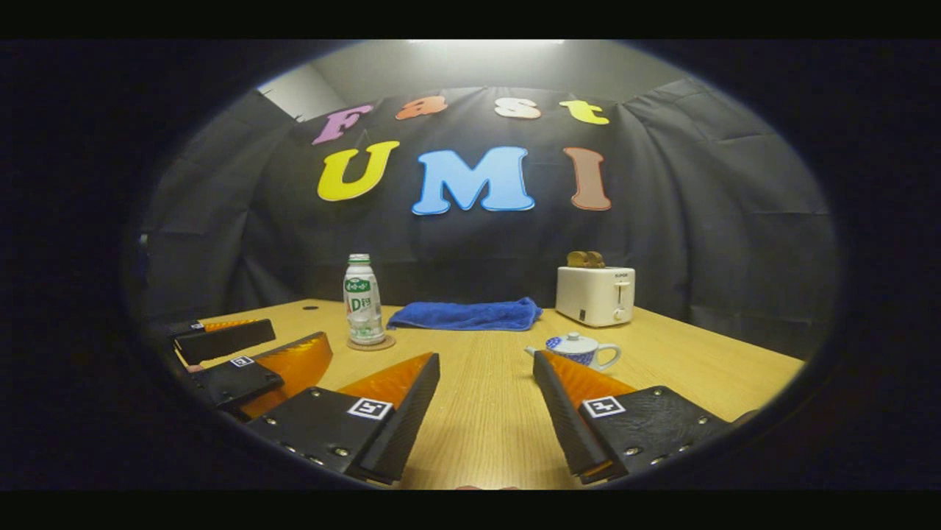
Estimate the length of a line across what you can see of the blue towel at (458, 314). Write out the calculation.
Actual size ≈ 34.7 cm
Edge pixels: (395, 314), (541, 314)
Size in the image = 541 - 395 = 146 px
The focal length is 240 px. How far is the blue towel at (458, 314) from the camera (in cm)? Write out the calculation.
Distance = focal length × actual size / size in the image = 240 × 34.7 / 146 = 57.0 cm
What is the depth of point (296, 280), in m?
0.74
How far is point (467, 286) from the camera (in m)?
0.71
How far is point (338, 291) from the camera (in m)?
0.78
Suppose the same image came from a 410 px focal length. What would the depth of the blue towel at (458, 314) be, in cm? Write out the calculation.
Distance = focal length × actual size / size in the image = 410 × 34.7 / 146 = 97.4 cm
